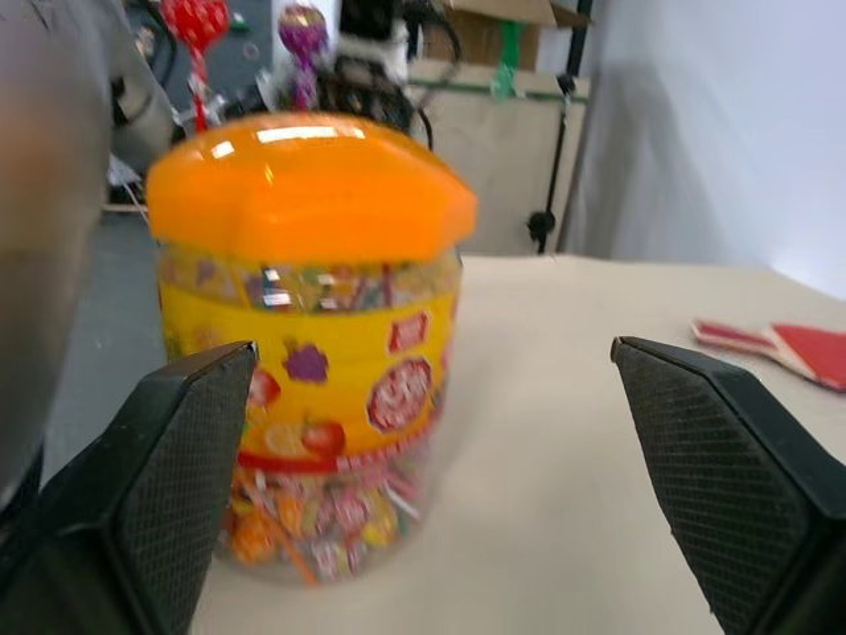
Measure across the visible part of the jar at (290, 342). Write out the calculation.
Actual size ≈ 12.4 cm
Opposite edges: (163, 319), (446, 370)
Apparent size = √((446 - 163)² + (370 - 319)²) = 288 px
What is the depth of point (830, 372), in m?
0.488
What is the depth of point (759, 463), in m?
0.063
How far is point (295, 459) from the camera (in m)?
0.213
